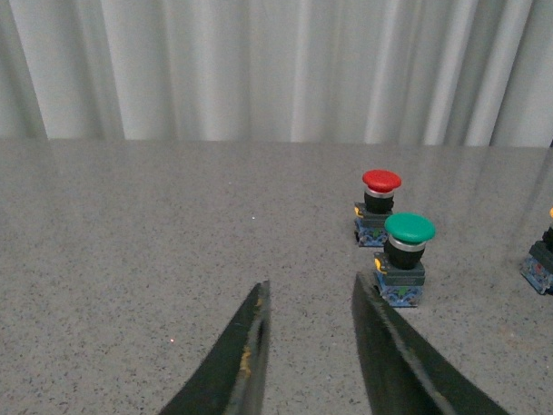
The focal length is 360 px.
> I need to know which of the point at column 433, row 7 and the point at column 113, row 135 is farther from the camera. Reply in plain English.
Comparing the point at column 113, row 135 and the point at column 433, row 7, the more distant object is the point at column 113, row 135.
> Tell me if the point at column 501, row 153 is beyond 99 cm from the camera.
Nope
> Can you tell me which is farther away, the point at column 22, row 192 or the point at column 533, row 301? Reply in plain English.
Ranking the point at column 22, row 192 and the point at column 533, row 301 by depth, the farther comes out as the point at column 22, row 192.
